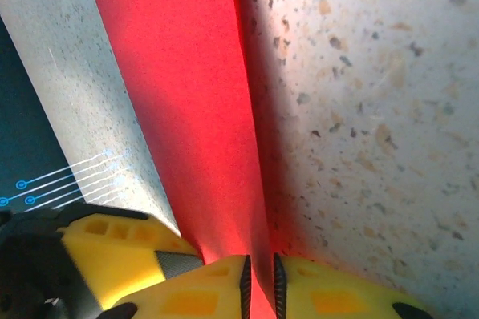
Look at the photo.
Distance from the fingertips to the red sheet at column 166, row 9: 8.3 cm.
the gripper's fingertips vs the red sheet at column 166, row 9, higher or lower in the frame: Lower.
